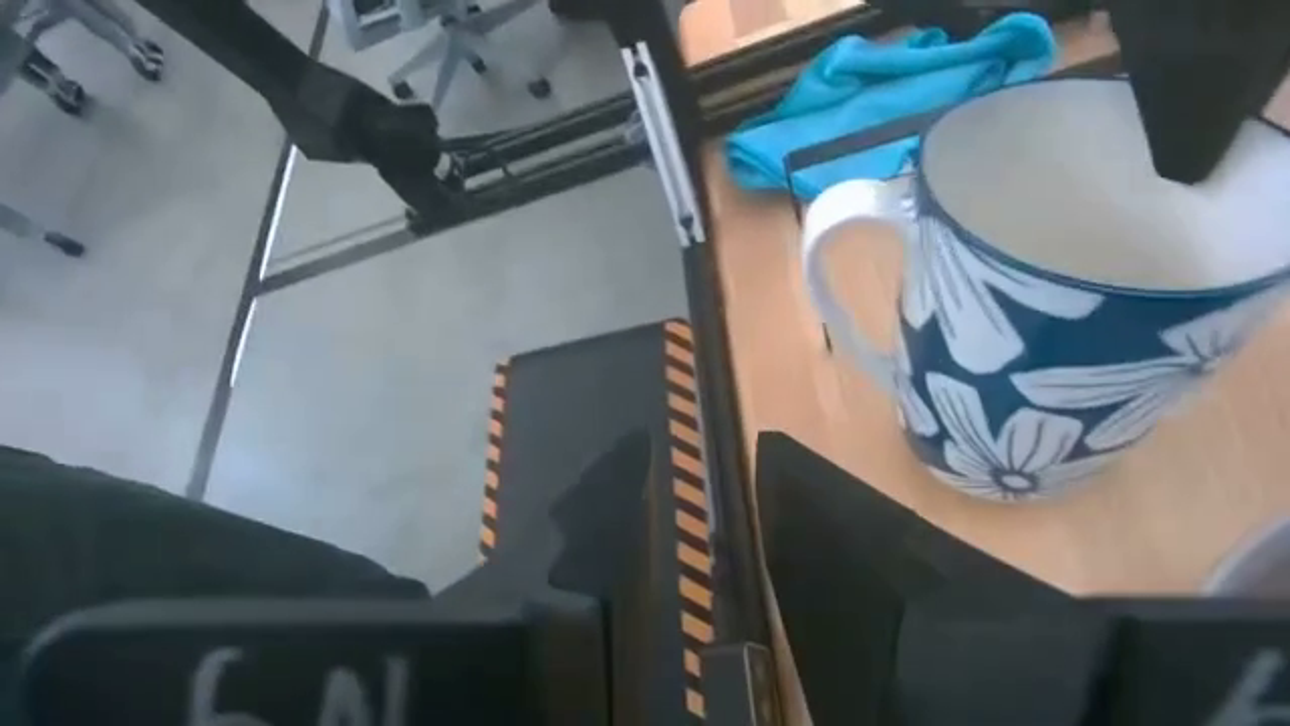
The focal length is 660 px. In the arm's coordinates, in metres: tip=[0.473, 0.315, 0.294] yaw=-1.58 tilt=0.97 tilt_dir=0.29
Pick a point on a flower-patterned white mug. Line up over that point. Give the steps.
Flower-patterned white mug: at (1033, 392)
Going straight down, the gripper lands at: (886, 669)
Offset right in the picture ≈ 0.074 m
Offset up in the picture ≈ 0.063 m
Picture right, in the arm's axes = (cos(yaw), sin(yaw)) = (cos(-1.58), sin(-1.58)) = (-0.009, -1.000)
Picture up, in the arm's axes = (-sin(yaw), cos(yaw)) = (1.000, -0.009)
Move = offset right × picture right + offset up × picture up = 0.074 × (-0.009, -1.000) + 0.063 × (1.000, -0.009) = (0.062, -0.075) m
Goal = tip + move = (0.473, 0.315) + (0.062, -0.075) = (0.535, 0.240) m
Distance to move = √(0.062² + (-0.075)²) = 0.097 m
Lined up already (within 0.02 m)? 0.097 ≥ 0.02, so no
